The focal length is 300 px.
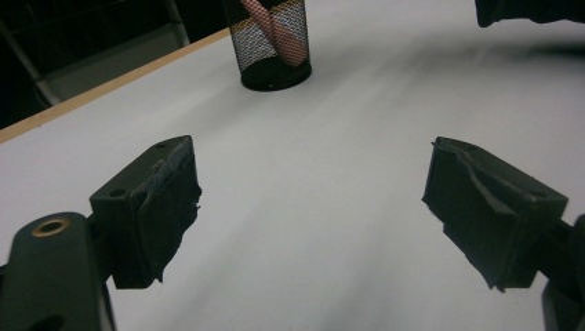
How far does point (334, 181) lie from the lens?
207mm

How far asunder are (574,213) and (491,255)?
0.139 m

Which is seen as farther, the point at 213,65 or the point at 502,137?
the point at 213,65

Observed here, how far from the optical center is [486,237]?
7.5cm

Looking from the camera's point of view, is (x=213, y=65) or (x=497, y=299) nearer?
(x=497, y=299)

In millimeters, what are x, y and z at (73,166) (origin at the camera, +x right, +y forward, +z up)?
(-192, 262, -1)

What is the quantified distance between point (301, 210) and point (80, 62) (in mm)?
1719

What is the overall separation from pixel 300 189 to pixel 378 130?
8.9 centimetres

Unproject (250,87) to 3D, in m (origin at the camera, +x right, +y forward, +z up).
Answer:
(-0.044, 0.327, 0.084)

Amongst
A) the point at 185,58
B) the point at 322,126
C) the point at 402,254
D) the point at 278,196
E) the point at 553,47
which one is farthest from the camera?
the point at 185,58

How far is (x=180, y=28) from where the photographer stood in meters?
1.749

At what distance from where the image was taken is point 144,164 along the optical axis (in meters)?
0.082

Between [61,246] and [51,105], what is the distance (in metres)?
1.695

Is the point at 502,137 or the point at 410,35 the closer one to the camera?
the point at 502,137

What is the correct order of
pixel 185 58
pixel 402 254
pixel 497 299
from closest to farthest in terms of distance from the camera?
pixel 497 299 → pixel 402 254 → pixel 185 58

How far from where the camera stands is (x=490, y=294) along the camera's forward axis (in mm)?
137

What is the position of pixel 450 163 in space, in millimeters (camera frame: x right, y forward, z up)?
(47, 87, 0)

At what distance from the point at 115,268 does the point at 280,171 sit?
154mm

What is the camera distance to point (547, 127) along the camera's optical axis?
22.0 centimetres

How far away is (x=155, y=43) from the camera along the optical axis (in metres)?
1.720

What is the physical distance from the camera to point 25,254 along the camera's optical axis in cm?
5.7

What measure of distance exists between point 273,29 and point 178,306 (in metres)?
0.243

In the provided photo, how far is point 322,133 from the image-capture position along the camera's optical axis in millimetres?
251
